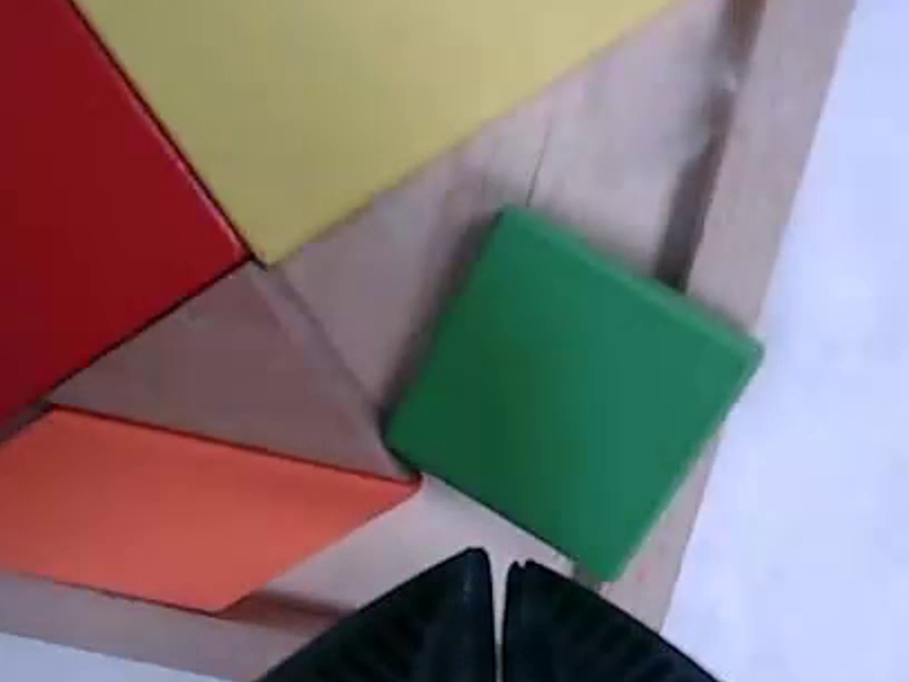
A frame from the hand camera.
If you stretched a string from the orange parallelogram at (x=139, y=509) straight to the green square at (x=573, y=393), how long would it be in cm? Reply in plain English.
The orange parallelogram at (x=139, y=509) and the green square at (x=573, y=393) are 6.3 cm apart.
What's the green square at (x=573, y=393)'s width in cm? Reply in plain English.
The green square at (x=573, y=393) measures 4.0 cm across.
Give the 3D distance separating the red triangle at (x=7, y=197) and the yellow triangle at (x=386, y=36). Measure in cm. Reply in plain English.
As the crow flies, the red triangle at (x=7, y=197) to the yellow triangle at (x=386, y=36) is 5.1 cm.
